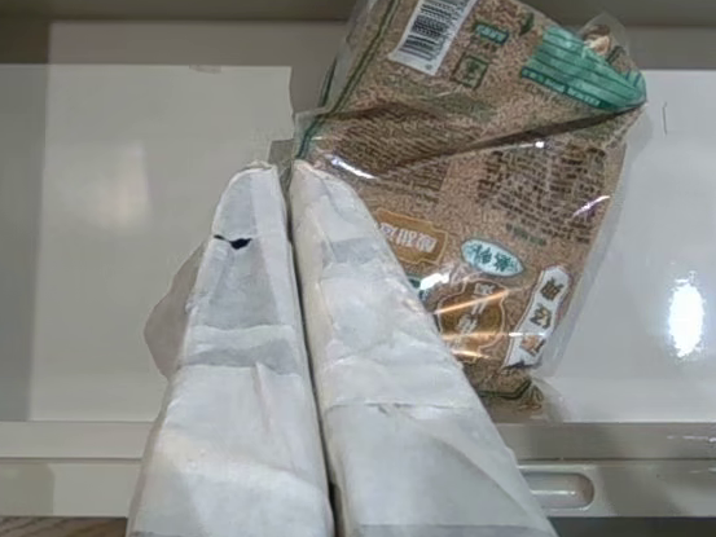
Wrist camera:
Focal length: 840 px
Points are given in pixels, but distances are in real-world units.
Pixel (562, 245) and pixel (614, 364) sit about 3.8 inches from each other.
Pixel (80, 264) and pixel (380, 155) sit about 7.8 inches from each other.
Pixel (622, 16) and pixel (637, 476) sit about 13.3 inches from each other.
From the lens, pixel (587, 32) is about 21.5 inches away.
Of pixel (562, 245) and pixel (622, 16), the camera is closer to pixel (562, 245).
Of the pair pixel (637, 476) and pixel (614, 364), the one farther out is pixel (614, 364).
